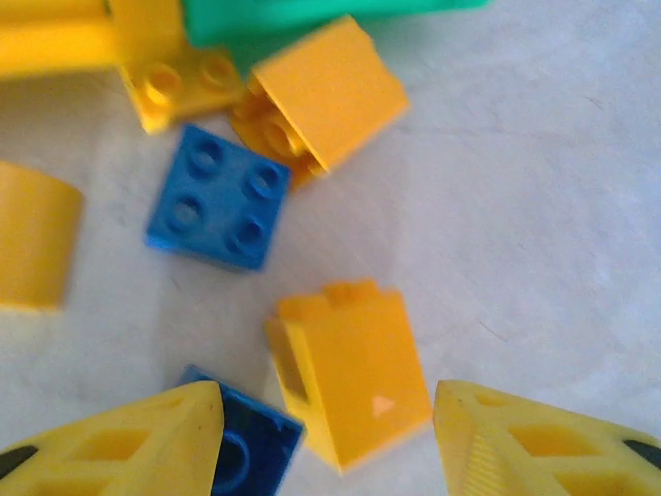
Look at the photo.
(1) Hauling the blue studded brick near (219, 197) over to the yellow brick near (351, 373), which side of the blue studded brick near (219, 197) is the trailing side, right or left? Answer in JSON.
Solution: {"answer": "left"}
(2) If the yellow brick near (351, 373) slid steadily leftward across the picture while the blue studded brick near (219, 197) stayed put, would their side-to-side gap shrink at first? Answer in JSON.
Solution: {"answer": "yes"}
(3) If you swept your eyes up from the bottom edge of the picture, which of the blue studded brick near (219, 197) or the yellow brick near (351, 373) would you come to first? Answer in JSON.
Solution: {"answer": "the yellow brick"}
